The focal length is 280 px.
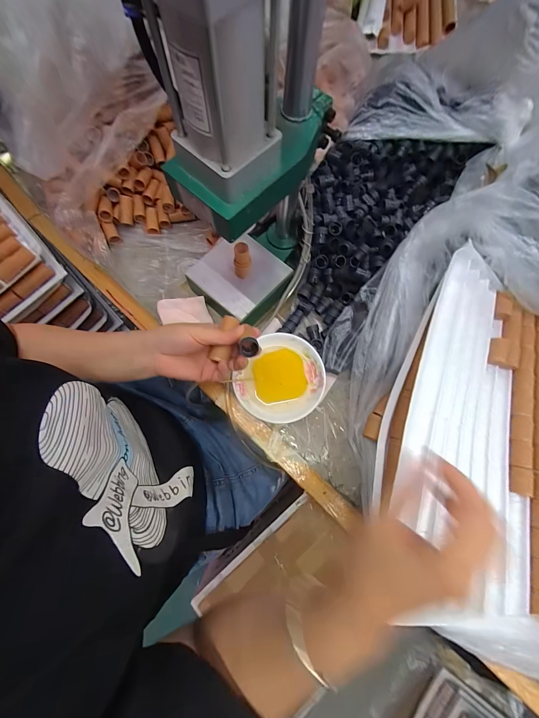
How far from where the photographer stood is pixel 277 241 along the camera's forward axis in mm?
483

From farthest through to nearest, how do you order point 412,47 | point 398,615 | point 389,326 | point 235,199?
point 412,47 > point 389,326 > point 235,199 > point 398,615

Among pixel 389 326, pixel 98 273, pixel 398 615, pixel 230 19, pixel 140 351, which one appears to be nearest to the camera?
pixel 230 19

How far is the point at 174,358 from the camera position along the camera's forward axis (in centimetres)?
32.8

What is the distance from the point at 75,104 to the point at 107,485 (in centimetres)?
50.5

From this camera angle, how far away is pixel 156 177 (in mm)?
529

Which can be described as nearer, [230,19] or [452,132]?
[230,19]

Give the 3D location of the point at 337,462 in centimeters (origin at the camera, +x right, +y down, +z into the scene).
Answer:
(9.9, 15.2, 41.4)

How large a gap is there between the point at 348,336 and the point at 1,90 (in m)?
0.624

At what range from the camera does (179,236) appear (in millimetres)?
515

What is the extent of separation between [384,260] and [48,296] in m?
0.538

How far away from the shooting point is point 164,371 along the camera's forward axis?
0.330 metres

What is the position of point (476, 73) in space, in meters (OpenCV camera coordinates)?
(0.338, -0.468, 0.462)

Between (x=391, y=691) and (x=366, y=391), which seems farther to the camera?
(x=391, y=691)

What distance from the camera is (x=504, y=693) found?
503 millimetres

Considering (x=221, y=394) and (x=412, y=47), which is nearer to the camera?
(x=221, y=394)

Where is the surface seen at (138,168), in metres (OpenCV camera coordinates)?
(-0.234, -0.340, 0.504)

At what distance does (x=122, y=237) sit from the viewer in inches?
20.21

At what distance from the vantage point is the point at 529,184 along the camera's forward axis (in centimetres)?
32.4

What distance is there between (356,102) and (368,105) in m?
0.028

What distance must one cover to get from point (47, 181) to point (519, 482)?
0.819m

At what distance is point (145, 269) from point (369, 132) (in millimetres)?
441

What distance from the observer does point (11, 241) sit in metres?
0.424
